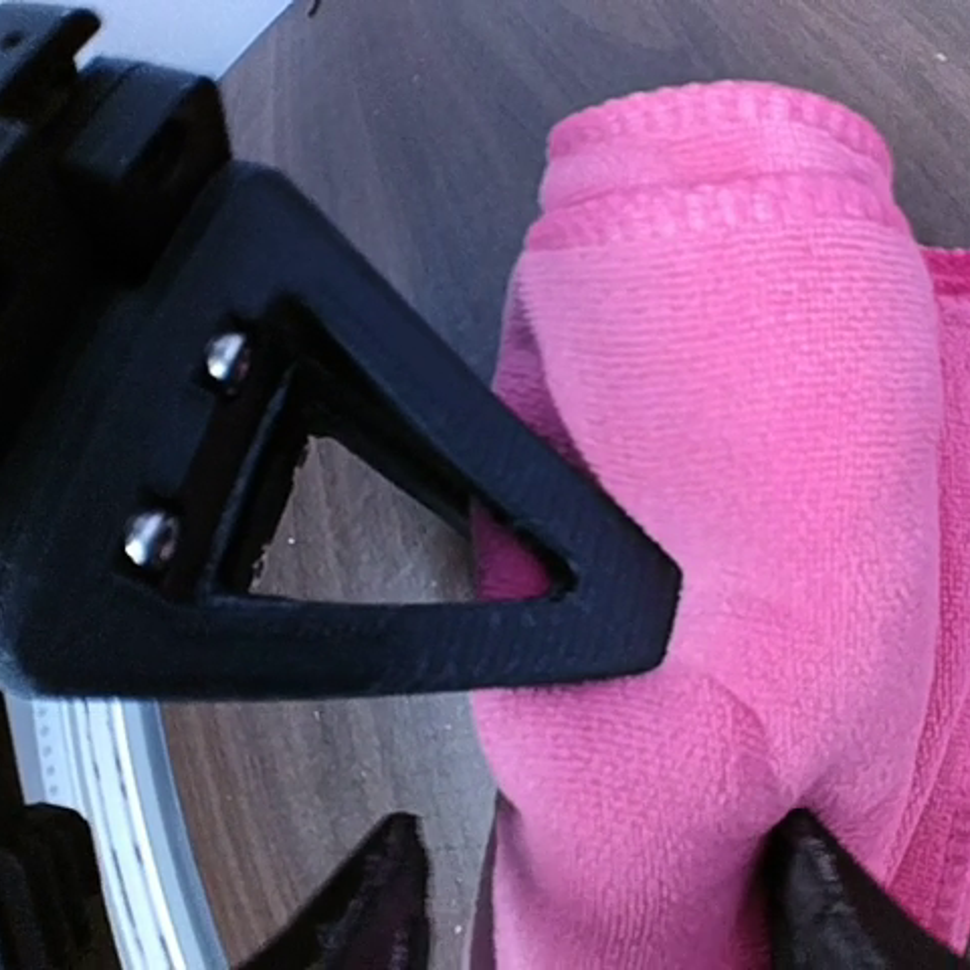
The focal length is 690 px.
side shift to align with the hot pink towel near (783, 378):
right: 0.02 m
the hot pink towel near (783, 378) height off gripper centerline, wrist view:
up: 0.07 m
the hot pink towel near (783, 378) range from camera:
0.07 m
